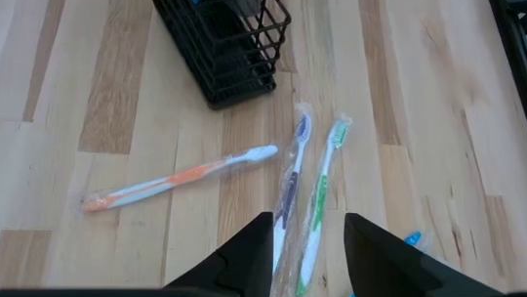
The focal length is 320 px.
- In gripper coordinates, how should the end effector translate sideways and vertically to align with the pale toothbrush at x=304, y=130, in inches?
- 0.6 in to the right, then 0.9 in down
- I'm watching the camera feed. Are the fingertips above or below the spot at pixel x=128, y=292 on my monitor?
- above
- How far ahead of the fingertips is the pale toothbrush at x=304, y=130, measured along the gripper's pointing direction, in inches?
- 9.4 in
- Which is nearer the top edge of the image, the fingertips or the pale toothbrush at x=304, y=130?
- the pale toothbrush at x=304, y=130
